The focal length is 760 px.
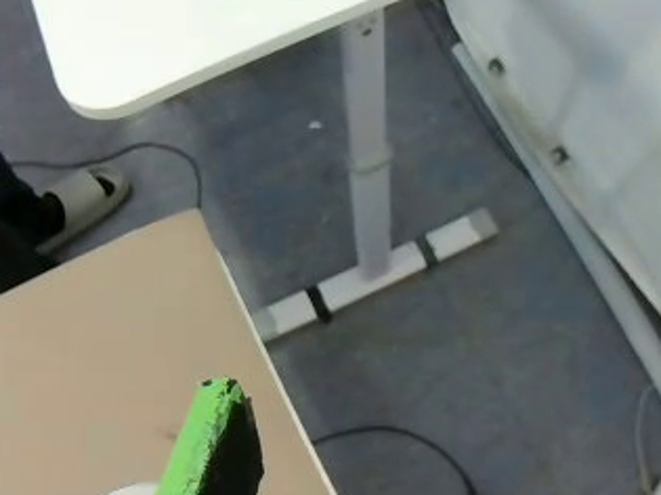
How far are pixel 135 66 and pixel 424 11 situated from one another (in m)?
1.379

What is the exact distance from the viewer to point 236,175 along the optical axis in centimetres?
162.0

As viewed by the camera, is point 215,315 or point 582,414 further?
point 582,414

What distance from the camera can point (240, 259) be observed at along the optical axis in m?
1.524

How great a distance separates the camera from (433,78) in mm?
1738

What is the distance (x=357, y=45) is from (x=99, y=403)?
0.528 m

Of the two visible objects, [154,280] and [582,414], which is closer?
[154,280]

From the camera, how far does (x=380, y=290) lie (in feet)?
4.902

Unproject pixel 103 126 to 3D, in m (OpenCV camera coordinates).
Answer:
(-0.525, -0.272, 1.695)

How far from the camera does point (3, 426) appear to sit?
417mm

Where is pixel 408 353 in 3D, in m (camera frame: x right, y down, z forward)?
(0.145, 0.201, 1.428)

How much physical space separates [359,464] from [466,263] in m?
0.459

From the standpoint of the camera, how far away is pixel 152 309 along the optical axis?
0.452 metres

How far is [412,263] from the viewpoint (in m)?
1.505

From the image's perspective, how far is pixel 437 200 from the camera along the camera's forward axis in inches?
62.06

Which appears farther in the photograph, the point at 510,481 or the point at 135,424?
the point at 510,481

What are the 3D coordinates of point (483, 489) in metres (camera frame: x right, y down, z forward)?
(0.268, 0.438, 1.306)

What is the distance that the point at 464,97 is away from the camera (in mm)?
1710

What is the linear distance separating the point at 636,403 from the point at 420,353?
434 mm

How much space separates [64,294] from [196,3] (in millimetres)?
255

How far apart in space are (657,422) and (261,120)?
105.6cm
